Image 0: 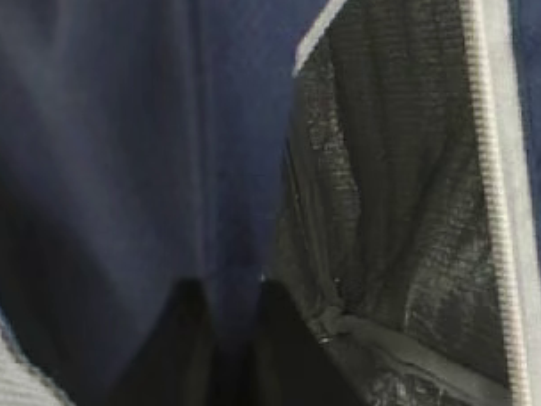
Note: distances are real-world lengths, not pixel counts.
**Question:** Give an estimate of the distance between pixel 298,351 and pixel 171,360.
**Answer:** 0.014 m

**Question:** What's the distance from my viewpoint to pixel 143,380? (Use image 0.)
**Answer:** 0.090 m

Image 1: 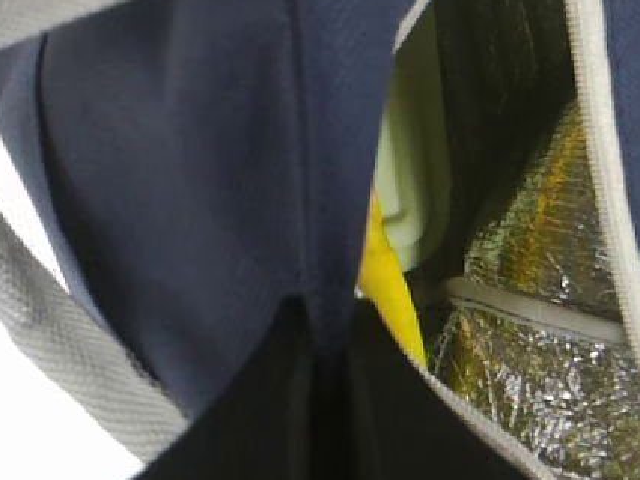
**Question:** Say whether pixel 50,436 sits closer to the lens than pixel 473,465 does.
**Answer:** no

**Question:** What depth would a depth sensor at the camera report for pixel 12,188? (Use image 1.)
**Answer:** 0.275 m

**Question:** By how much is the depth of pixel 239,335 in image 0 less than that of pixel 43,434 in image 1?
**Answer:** 0.201 m

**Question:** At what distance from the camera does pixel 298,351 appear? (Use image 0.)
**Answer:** 0.099 m

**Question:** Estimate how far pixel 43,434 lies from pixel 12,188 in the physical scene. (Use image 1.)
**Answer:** 0.103 m

